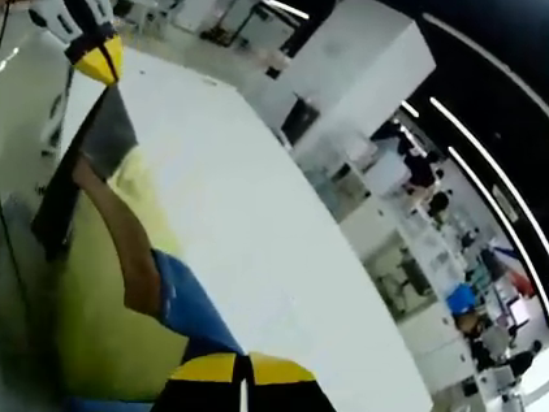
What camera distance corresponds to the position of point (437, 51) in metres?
3.205

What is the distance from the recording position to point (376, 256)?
9.330 ft

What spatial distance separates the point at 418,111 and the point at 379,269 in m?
5.037

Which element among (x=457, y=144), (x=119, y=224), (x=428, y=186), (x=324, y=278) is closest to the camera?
(x=119, y=224)

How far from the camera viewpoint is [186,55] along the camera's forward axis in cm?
498.9

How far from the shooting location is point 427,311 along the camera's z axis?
79.50 inches

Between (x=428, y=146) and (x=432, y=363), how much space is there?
226.08 inches

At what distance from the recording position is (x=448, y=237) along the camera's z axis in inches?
217.56

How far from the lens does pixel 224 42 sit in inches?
252.81

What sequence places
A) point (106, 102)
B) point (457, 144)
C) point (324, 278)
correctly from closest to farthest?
point (106, 102), point (324, 278), point (457, 144)

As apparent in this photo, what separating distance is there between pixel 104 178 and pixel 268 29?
25.365ft

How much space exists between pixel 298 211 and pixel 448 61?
414.4 cm

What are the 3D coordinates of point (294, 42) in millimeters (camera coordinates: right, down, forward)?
(329, -2232, 3275)

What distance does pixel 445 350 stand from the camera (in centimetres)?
180.6

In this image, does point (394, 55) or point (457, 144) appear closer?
point (394, 55)

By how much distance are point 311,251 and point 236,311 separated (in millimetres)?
476

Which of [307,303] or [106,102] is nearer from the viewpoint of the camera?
[106,102]

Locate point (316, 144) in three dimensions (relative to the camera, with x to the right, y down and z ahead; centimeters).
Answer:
(49.9, -71.5, 314.7)

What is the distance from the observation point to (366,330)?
897 millimetres

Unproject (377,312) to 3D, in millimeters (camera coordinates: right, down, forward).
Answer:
(448, 437, 1047)

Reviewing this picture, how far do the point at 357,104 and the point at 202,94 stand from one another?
205.4 centimetres

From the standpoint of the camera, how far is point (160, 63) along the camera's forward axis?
1.472 m

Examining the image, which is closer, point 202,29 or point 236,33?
point 202,29
